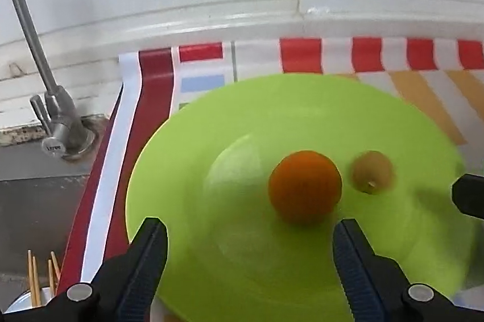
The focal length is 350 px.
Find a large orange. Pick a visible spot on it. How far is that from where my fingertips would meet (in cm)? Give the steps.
Where the fingertips would meet: pixel (248, 227), depth ≈ 13.1 cm
Large orange: pixel (305, 182), depth ≈ 19.1 cm
Forward = object depth - fingertip depth = 19.1 - 13.1 = 6.0 cm
Right of the fingertips ≈ 3.1 cm
Down from the fingertips ≈ -0.9 cm
Straight-line distance = √(forward² + right² + down²) = √(6.0² + 3.1² + (-0.9)²) = 6.8 cm
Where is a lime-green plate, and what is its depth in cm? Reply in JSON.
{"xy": [255, 282], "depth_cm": 17.1}
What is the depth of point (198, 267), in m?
0.173
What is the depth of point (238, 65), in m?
0.327
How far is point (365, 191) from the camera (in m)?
0.213
